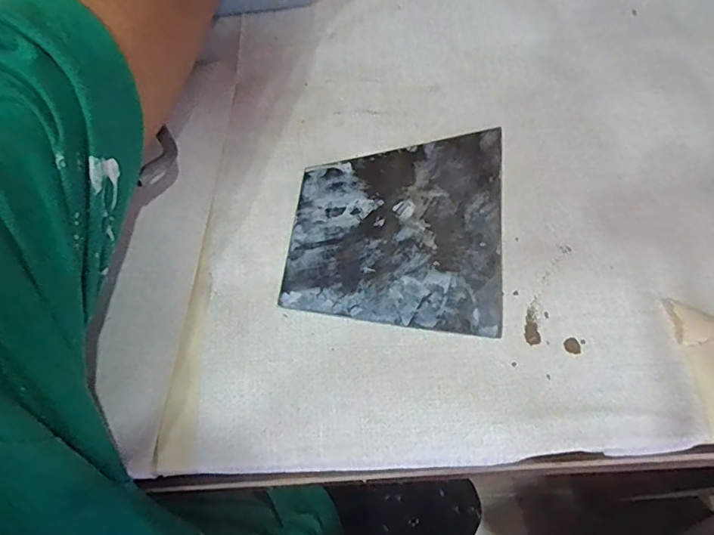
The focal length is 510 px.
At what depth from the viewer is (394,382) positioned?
21.2 centimetres

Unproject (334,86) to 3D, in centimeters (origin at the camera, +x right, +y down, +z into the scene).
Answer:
(-1.3, -10.2, 28.9)

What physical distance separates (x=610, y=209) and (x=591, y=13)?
0.14 m

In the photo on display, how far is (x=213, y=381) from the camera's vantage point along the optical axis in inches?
8.46

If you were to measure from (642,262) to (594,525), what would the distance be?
0.83 metres

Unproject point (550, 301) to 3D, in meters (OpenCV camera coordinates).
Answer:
(0.086, 0.015, 0.228)

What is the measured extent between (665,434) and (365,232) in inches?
5.91

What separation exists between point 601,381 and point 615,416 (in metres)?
0.01

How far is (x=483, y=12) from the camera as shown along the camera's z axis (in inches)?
12.49

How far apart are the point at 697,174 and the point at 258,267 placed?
22.3cm

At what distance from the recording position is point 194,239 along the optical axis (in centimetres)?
24.2

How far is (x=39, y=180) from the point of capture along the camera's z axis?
173 millimetres

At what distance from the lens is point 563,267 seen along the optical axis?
0.768ft

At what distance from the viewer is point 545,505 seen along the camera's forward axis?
96.9 cm

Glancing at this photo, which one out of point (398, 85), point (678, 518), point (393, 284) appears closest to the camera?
point (393, 284)

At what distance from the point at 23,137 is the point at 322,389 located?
141 millimetres

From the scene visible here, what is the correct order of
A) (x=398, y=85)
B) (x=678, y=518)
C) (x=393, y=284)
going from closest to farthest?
(x=393, y=284), (x=398, y=85), (x=678, y=518)

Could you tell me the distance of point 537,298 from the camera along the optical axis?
229mm

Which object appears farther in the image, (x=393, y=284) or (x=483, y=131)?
(x=483, y=131)

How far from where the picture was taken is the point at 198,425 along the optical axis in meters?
0.21

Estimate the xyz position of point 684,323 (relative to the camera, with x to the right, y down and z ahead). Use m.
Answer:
(0.140, 0.024, 0.220)

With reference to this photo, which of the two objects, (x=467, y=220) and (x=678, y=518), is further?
(x=678, y=518)

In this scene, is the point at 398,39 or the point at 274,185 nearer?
the point at 274,185
